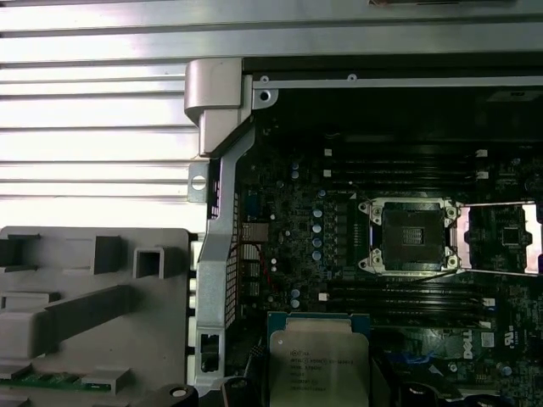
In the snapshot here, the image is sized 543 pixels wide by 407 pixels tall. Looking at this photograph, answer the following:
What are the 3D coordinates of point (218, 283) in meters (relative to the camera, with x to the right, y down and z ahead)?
(-0.029, 0.041, 0.183)

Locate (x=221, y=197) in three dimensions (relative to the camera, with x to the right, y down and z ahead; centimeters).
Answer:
(-3.0, -0.6, 20.3)

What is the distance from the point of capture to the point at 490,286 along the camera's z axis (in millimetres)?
309

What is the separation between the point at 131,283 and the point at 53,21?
32.3cm

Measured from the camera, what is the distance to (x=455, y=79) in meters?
0.18

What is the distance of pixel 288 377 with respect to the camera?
141 millimetres

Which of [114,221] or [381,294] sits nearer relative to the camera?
[381,294]

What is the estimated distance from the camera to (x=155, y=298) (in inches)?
13.77

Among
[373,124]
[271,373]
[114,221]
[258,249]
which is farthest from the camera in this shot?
[114,221]

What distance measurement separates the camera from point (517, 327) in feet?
1.00

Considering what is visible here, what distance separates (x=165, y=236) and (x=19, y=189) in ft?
0.61

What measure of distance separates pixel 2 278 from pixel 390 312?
411 mm

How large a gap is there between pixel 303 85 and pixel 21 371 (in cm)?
39.6

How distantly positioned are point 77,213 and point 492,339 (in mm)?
439

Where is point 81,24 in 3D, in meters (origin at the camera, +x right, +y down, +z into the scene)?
(-0.223, -0.216, 0.390)

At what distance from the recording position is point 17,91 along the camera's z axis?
39.1 cm

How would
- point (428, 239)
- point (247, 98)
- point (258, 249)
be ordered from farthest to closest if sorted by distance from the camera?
point (428, 239), point (258, 249), point (247, 98)

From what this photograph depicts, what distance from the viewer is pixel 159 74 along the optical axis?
376mm

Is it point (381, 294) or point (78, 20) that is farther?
point (78, 20)

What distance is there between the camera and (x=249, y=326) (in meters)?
0.30

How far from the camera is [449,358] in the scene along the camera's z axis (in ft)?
1.00

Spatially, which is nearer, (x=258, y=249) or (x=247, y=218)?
(x=258, y=249)

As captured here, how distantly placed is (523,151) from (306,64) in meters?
0.26
